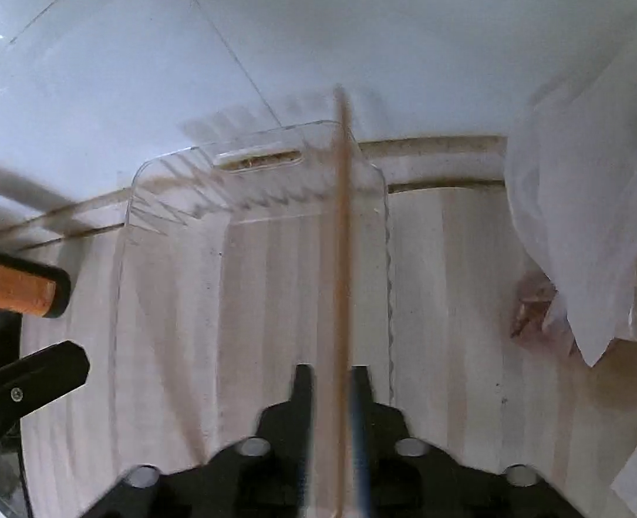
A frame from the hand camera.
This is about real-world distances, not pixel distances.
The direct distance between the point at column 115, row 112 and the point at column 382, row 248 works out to 202 mm.
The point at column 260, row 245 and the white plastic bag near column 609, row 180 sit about 242 mm from each other.
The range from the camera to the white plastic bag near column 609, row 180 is 107 mm.
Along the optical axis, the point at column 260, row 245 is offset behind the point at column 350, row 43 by 147 mm.
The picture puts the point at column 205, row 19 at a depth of 123 mm.
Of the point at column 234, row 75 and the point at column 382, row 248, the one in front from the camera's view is the point at column 234, row 75.
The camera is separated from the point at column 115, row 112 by 179 mm.
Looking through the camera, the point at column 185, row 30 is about 128 mm away.
